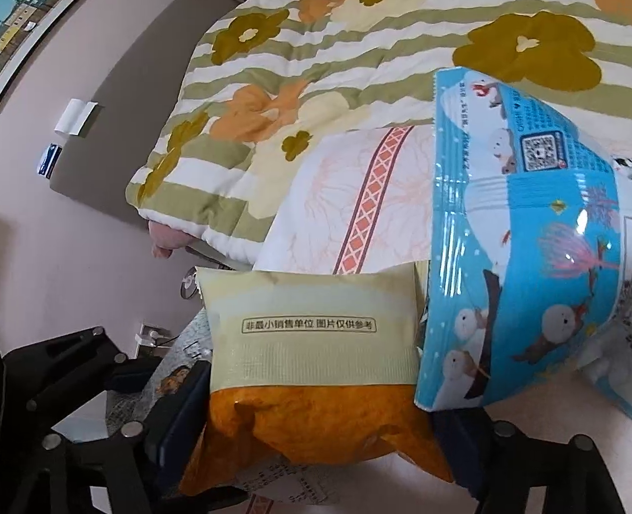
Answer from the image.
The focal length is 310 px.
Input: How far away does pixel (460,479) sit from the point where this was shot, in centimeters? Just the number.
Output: 6
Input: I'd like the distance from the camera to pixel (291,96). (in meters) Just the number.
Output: 0.62
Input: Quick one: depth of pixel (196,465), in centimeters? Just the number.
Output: 8
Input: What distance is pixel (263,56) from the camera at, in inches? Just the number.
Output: 28
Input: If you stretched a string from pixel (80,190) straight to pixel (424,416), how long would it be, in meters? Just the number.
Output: 1.07
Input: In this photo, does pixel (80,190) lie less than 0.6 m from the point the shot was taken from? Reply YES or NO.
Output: NO
